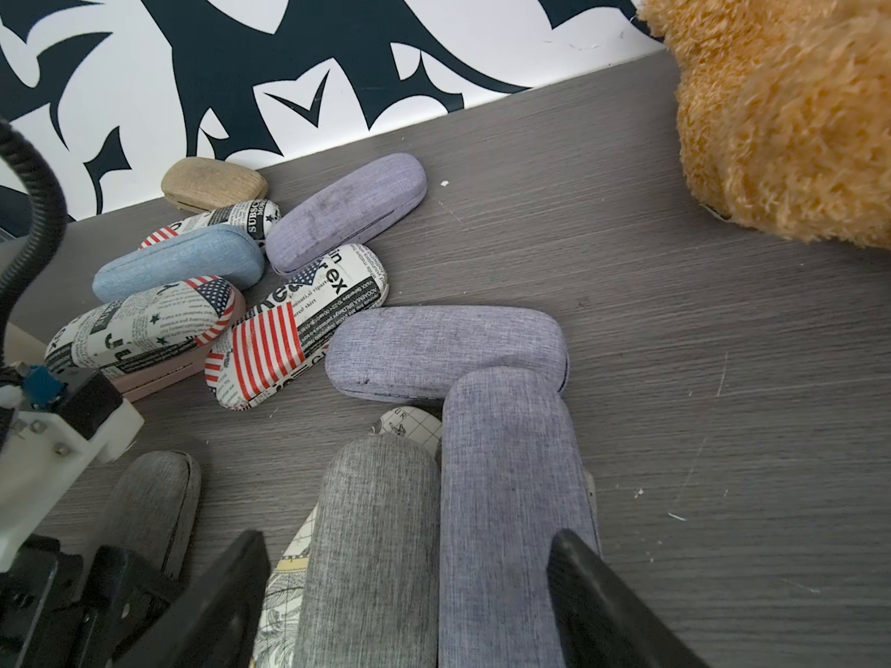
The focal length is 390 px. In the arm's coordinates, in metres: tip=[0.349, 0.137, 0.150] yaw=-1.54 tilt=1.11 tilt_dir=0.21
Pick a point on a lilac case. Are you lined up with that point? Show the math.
Lilac case: pixel (508, 517)
Spot straight below the gripper: (471, 572)
Gap right in the image ≈ 0.016 m
Gap up in the image ≈ 0.018 m
Image right, in the arm's axes = (cos(yaw), sin(yaw)) = (cos(-1.54), sin(-1.54)) = (0.031, -1.000)
Image up, in the arm's axes = (-sin(yaw), cos(yaw)) = (1.000, 0.031)
Move = gap right × image right + gap up × image up = 0.016 × (0.031, -1.000) + 0.018 × (1.000, 0.031) = (0.018, -0.015) m
New position = tip + move = (0.349, 0.137) + (0.018, -0.015) = (0.367, 0.122) m
Length of the move = √(0.018² + (-0.015)²) = 0.023 m
Lined up (within 0.02 m)? 0.023 ≥ 0.02, so no
